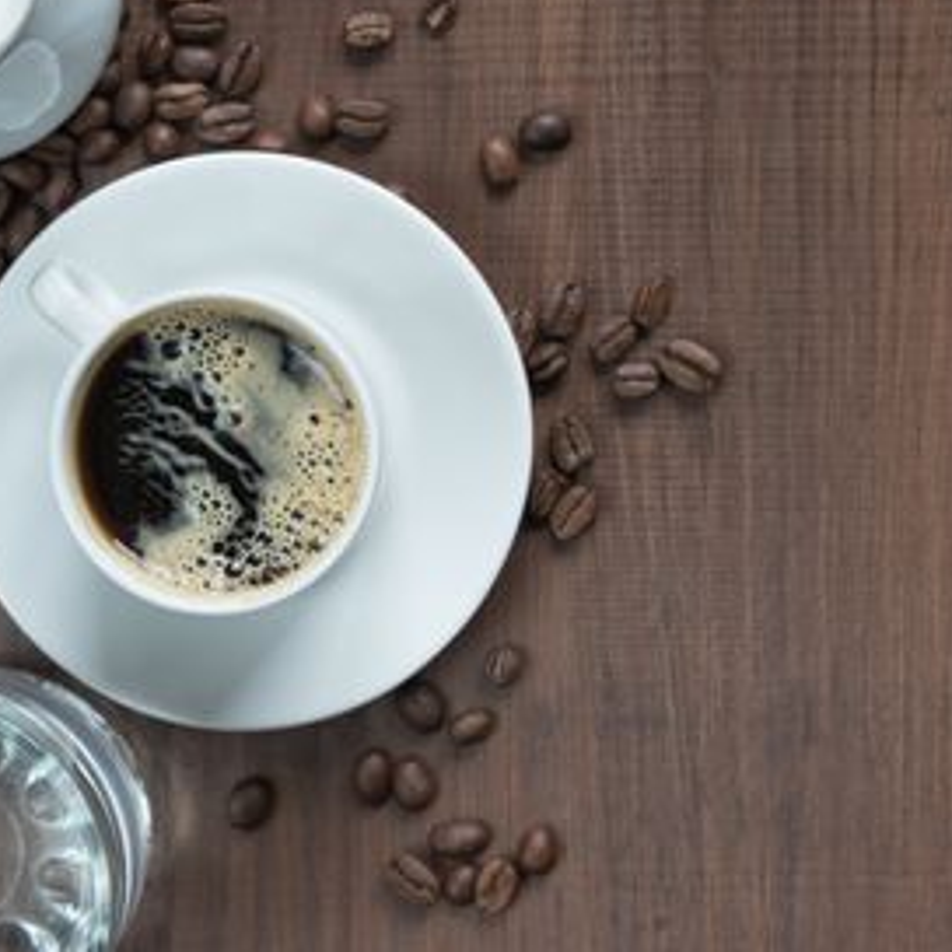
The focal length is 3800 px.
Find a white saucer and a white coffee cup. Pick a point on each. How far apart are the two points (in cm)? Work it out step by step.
White saucer: at (414, 421), depth ≈ 79.3 cm
White coffee cup: at (96, 344), depth ≈ 75.9 cm
Gap in the image plane ≈ 6.4 cm
Depth gap = 79.3 − 75.9 = 3.4 cm
Straight-line distance = √(gap in the image plane² + depth gap²) = √(6.4² + 3.4²) = 7.2 cm
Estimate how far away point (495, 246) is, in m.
0.826
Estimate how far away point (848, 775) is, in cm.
83.7
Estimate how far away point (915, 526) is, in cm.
83.4
